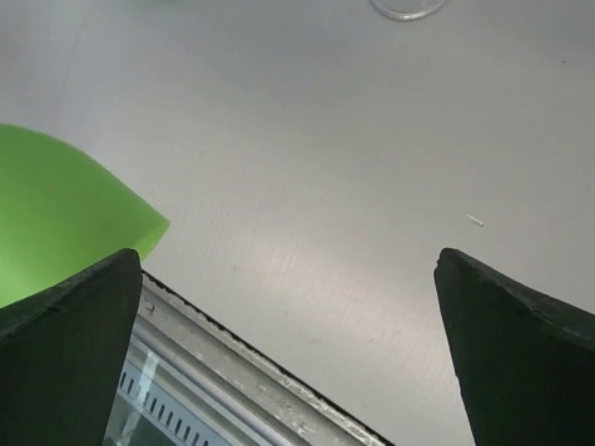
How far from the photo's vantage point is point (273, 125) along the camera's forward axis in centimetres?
39.9

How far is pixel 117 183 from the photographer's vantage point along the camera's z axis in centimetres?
22.7

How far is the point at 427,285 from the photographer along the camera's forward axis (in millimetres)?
353

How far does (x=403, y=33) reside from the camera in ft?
1.136

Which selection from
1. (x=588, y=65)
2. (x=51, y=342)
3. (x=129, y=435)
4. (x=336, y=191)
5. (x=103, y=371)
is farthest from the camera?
(x=129, y=435)

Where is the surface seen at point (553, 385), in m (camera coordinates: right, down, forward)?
(0.044, 0.028, 0.086)

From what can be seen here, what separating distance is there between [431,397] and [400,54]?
249 mm

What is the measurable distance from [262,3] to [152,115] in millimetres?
148

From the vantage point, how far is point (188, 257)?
1.471 feet

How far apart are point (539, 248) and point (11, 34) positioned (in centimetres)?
57.9

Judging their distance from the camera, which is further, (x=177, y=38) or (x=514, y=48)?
(x=177, y=38)

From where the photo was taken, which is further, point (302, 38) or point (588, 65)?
point (302, 38)

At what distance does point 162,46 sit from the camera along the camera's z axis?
1.460 ft

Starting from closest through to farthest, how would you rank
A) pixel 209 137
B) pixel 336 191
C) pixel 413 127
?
pixel 413 127
pixel 336 191
pixel 209 137

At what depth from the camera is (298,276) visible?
399mm

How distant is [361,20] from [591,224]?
212 mm

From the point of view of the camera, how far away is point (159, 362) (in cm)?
47.2

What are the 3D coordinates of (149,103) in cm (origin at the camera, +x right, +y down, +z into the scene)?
(-14.0, -11.3, 45.6)

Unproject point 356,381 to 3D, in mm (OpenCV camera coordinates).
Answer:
(45, 122, 383)

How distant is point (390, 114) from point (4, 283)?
0.871 ft

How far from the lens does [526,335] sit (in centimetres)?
9.5

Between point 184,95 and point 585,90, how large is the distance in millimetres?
315

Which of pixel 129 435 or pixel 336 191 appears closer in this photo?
pixel 336 191
